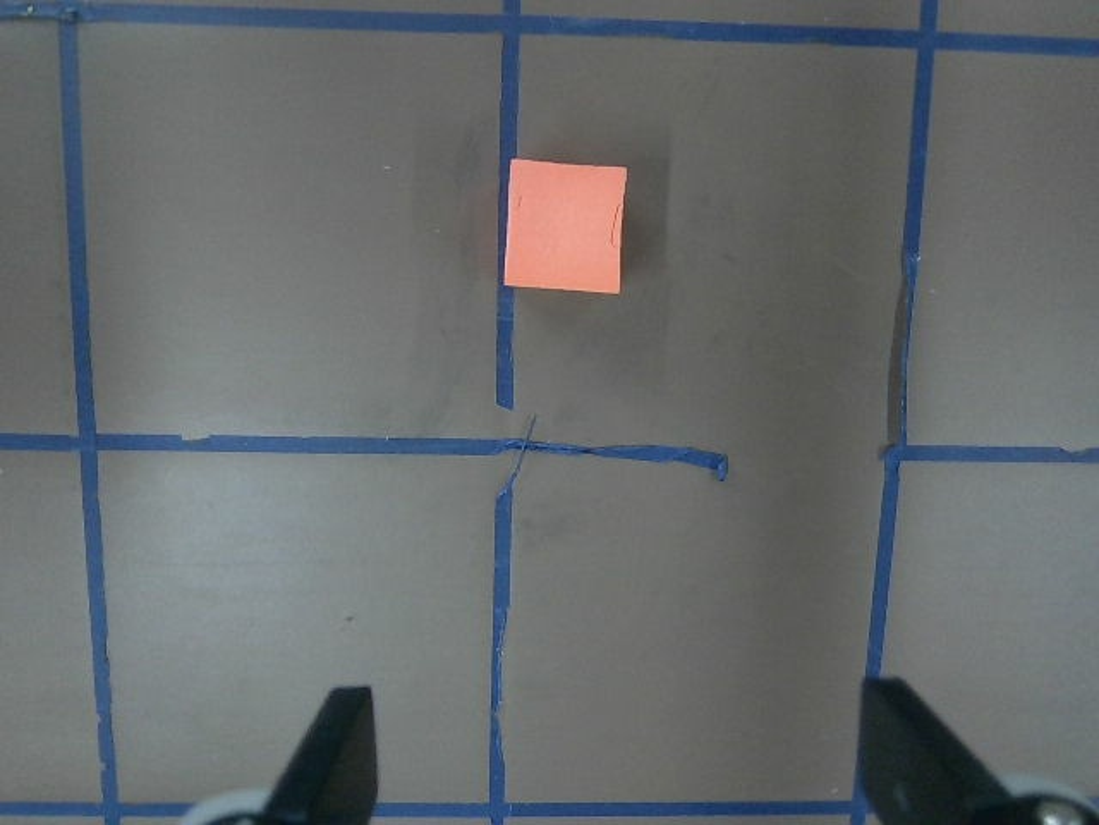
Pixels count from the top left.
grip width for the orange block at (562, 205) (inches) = 2.3
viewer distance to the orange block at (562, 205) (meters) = 0.409
